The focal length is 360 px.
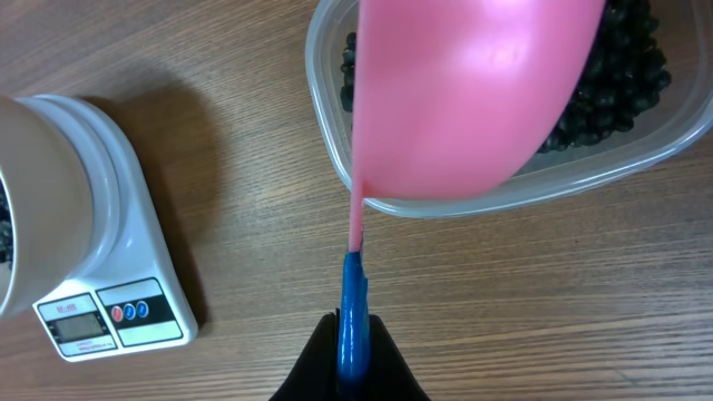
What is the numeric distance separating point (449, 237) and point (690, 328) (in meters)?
0.14

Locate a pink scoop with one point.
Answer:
(468, 100)

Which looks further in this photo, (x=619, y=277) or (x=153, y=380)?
(x=153, y=380)

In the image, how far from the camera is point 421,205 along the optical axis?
163mm

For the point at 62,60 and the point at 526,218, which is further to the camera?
the point at 62,60

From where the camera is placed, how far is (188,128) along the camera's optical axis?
272mm

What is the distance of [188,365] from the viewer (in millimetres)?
309

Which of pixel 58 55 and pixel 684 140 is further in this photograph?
pixel 58 55

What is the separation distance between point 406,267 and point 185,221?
17.6 cm

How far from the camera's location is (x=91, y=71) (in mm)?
287

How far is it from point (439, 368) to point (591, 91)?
19.4 centimetres

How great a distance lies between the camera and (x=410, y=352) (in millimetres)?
254

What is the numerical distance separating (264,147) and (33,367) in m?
0.35

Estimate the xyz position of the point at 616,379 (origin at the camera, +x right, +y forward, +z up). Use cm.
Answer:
(16.3, 22.1, -11.1)

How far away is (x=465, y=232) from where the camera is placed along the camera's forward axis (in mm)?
232

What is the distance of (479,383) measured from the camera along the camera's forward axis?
245mm

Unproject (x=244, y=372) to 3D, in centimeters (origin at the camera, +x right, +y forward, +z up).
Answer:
(-8.9, 29.5, -14.2)

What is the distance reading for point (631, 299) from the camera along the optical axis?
8.36 inches
